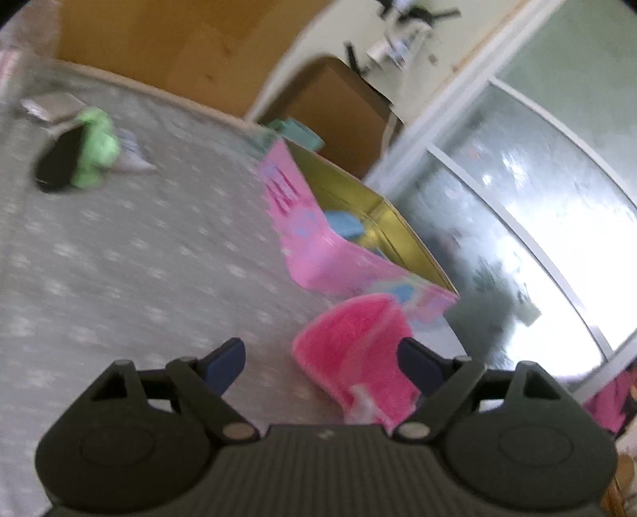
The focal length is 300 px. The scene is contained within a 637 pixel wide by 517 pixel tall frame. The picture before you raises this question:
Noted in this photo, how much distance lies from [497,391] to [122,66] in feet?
1.772

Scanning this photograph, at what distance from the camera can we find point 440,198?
2.195 feet

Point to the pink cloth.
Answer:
[354,358]

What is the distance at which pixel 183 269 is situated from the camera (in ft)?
0.709

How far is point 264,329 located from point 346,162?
55.2 centimetres

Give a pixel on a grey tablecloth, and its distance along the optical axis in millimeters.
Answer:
(139, 259), 191 millimeters

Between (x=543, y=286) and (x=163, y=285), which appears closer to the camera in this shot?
(x=163, y=285)

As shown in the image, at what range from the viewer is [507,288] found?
1.840 feet

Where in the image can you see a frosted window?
(518, 207)

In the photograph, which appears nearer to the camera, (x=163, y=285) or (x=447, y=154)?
(x=163, y=285)

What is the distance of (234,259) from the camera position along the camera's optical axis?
267 millimetres

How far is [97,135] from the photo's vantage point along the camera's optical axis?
19.7cm

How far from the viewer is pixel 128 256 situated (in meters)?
0.184

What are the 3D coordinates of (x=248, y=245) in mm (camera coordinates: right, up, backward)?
(-80, 25, -298)

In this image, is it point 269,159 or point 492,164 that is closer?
point 269,159

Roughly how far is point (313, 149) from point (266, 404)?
1.596 ft

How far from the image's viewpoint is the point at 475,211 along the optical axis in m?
0.613

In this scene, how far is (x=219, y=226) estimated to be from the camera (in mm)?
289

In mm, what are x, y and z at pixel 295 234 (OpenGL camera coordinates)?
(-34, 41, -329)

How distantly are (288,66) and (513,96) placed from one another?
55.2 cm
